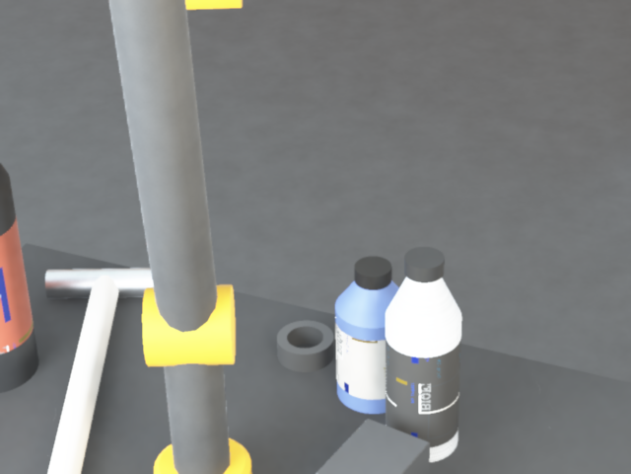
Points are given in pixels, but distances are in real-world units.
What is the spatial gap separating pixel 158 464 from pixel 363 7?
8.344 feet

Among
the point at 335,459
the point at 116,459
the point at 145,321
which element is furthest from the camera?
the point at 116,459

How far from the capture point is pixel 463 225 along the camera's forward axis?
8.972 ft

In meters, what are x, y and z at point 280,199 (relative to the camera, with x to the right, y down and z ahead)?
(-0.066, -0.070, 2.829)

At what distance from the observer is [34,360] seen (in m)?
1.289

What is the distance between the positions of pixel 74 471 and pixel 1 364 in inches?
5.88

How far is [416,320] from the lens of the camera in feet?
3.662

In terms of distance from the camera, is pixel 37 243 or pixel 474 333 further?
pixel 37 243

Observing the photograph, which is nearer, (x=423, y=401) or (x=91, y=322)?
(x=423, y=401)

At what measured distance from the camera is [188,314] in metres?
1.027

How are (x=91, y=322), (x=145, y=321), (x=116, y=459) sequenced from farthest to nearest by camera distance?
(x=91, y=322), (x=116, y=459), (x=145, y=321)

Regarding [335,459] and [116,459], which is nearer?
[335,459]

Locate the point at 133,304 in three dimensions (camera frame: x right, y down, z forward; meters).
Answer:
(-0.168, 0.062, 1.378)

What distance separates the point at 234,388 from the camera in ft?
4.164

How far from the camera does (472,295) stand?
2.546 metres

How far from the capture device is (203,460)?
1.110 m

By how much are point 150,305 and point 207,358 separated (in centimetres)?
5.5

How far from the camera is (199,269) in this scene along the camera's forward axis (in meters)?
1.000

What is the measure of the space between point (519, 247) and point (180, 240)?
1755 mm

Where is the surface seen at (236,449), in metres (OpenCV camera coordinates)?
(-0.061, 0.164, 1.149)

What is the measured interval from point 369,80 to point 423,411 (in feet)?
7.017

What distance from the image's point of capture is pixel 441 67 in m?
3.283

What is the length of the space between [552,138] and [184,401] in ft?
6.654
